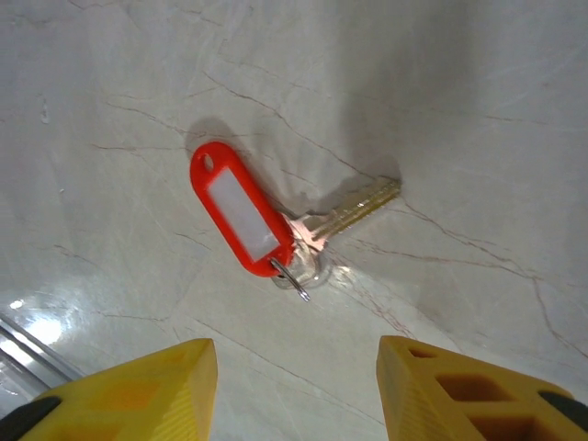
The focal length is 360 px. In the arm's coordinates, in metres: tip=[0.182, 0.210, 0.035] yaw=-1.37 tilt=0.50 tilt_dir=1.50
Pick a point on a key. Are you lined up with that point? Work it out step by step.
Key: pixel (313, 230)
Going straight down, the gripper lands at: (333, 307)
Error right in the image: about -0.006 m
Error up in the image: about 0.026 m
Image right, in the arm's axes = (cos(yaw), sin(yaw)) = (cos(-1.37), sin(-1.37)) = (0.199, -0.980)
Image up, in the arm's axes = (-sin(yaw), cos(yaw)) = (0.980, 0.199)
Move = error right * image right + error up * image up = -0.006 * (0.199, -0.980) + 0.026 * (0.980, 0.199) = (0.024, 0.011) m
New position = tip + move = (0.182, 0.210) + (0.024, 0.011) = (0.206, 0.221) m
Length of the move = sqrt(0.024^2 + 0.011^2) = 0.026 m
Lined up (within 0.02 m)? 0.026 >= 0.02, so no
